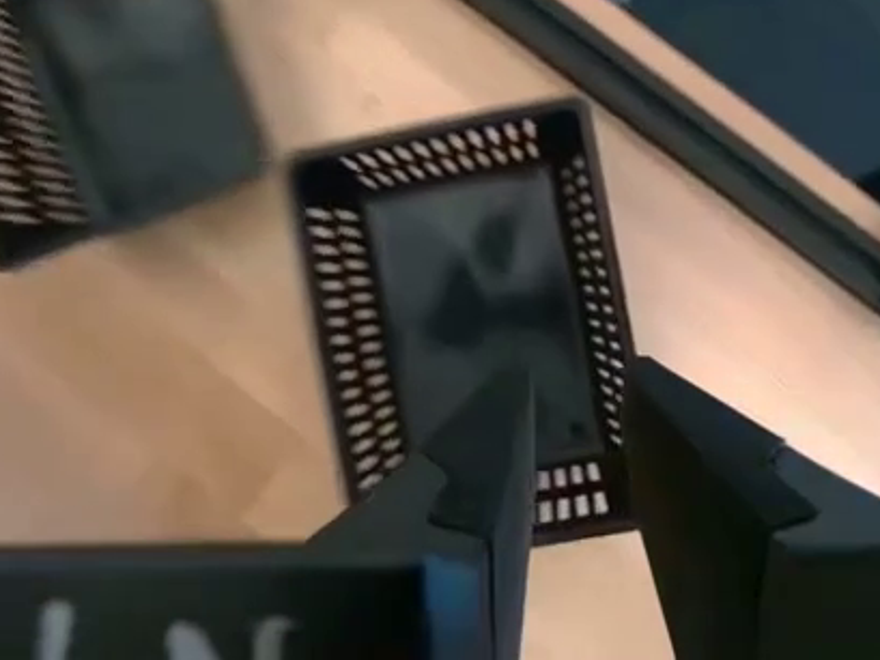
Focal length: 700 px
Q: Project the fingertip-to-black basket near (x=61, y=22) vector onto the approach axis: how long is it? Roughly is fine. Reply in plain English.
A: 235 mm along the approach axis.
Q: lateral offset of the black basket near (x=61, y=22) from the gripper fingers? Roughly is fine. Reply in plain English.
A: Just about 215 mm left.
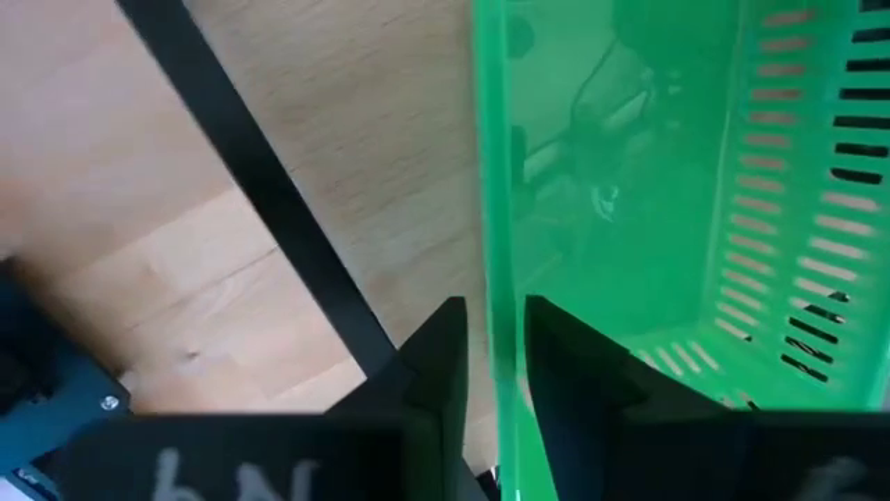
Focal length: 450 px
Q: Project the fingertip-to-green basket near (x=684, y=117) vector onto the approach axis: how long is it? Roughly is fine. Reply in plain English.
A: 66 mm along the approach axis.
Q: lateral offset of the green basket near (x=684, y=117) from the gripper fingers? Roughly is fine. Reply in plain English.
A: Just about 73 mm right.
